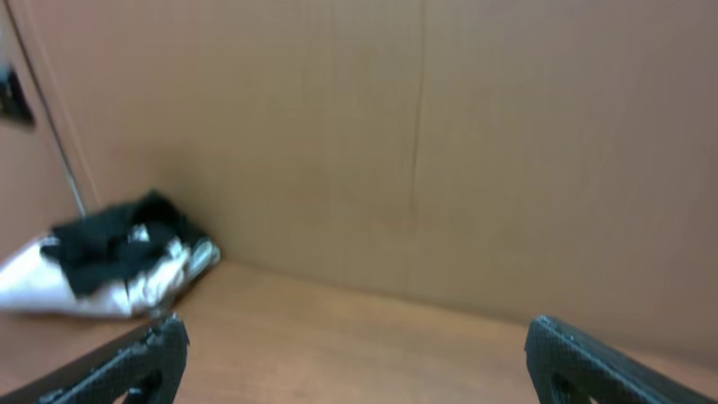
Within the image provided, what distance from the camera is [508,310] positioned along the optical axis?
0.643 meters

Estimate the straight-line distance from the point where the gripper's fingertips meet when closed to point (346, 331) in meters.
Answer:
0.559

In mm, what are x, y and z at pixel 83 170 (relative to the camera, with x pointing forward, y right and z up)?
(879, -664, 75)

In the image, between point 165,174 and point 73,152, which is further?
point 73,152

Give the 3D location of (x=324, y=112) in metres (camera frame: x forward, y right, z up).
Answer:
(0.587, -0.050, 0.141)

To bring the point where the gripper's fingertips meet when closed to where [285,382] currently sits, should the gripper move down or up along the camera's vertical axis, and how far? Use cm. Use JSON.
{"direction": "down", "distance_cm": 22.7}

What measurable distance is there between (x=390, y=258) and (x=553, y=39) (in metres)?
0.422

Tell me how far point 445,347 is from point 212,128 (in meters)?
0.563

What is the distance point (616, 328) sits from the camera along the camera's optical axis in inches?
23.35

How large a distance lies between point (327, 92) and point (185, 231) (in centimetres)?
42.1

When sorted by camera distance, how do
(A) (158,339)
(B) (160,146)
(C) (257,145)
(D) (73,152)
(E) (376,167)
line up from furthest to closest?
(D) (73,152), (B) (160,146), (C) (257,145), (E) (376,167), (A) (158,339)

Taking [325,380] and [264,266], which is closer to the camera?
[325,380]

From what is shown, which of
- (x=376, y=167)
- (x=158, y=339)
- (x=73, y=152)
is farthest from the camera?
(x=73, y=152)

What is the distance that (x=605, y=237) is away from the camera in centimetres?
53.5

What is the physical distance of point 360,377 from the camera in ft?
1.744

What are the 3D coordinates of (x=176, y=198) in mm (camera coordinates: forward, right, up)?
(799, -395, 5)

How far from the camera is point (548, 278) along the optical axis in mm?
593

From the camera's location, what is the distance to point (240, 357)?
0.564 metres

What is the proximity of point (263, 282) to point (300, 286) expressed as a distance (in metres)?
0.081

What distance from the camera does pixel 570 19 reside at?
0.433m

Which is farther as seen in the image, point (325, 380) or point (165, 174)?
point (165, 174)

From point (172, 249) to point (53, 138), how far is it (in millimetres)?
518

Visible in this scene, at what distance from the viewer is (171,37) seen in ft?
2.036

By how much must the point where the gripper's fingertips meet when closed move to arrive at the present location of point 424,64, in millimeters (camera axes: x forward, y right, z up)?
(412, 96, 225)

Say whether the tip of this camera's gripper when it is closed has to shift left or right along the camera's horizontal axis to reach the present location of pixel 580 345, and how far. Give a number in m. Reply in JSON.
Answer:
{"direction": "right", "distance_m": 0.046}

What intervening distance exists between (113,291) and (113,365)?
663 millimetres

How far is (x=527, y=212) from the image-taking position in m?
0.556
